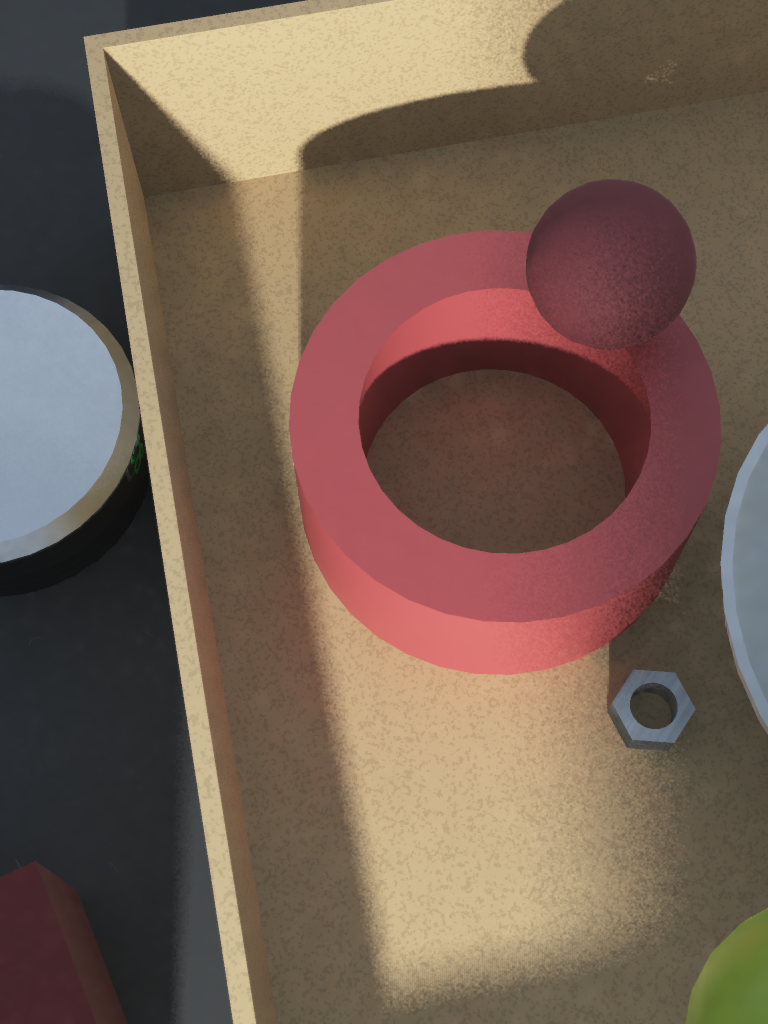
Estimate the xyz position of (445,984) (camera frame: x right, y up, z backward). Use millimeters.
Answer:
(16, -121, -392)

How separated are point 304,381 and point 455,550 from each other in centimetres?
6.1

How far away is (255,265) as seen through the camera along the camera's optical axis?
18.52 inches

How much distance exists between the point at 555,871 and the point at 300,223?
210 mm

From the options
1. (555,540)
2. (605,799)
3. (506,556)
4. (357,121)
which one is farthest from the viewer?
(357,121)

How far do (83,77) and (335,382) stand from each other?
6.65 inches

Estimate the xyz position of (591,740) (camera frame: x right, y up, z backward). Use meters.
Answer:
(0.056, -0.062, -0.415)

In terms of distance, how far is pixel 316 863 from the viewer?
0.404 m

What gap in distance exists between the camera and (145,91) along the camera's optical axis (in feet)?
1.421

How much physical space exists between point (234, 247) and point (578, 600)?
16.8cm

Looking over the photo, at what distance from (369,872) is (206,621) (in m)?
0.079

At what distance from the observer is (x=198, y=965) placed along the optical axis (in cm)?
39.7

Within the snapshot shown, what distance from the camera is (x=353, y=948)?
39.6 centimetres

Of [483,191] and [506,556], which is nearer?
[506,556]

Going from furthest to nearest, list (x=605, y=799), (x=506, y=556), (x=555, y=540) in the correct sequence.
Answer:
1. (x=555, y=540)
2. (x=605, y=799)
3. (x=506, y=556)

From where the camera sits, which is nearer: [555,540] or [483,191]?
[555,540]

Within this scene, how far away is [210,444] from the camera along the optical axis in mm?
448

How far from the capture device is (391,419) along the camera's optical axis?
1.480 ft

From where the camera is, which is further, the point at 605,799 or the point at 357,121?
the point at 357,121

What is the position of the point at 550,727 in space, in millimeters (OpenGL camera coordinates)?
(45, -59, -417)

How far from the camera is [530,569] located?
383 mm

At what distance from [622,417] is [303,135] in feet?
0.433

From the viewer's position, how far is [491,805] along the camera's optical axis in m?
0.409
